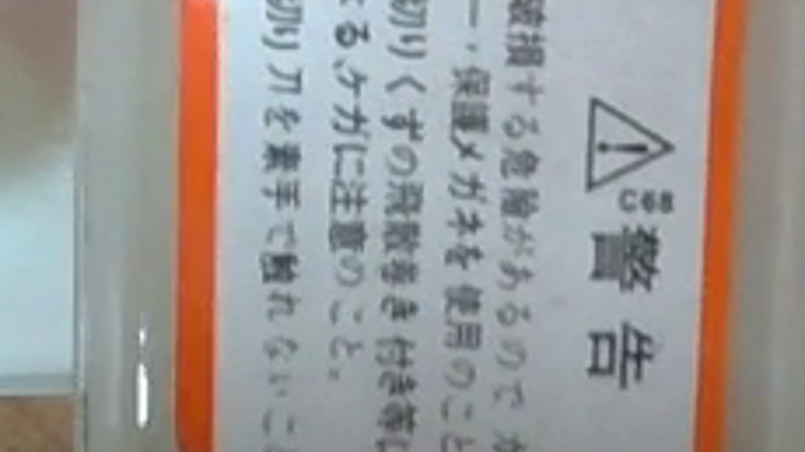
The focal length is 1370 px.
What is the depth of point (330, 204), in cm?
8.4
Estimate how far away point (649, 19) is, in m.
0.082
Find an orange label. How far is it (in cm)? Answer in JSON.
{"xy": [463, 117], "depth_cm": 8.3}
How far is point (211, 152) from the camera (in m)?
0.083
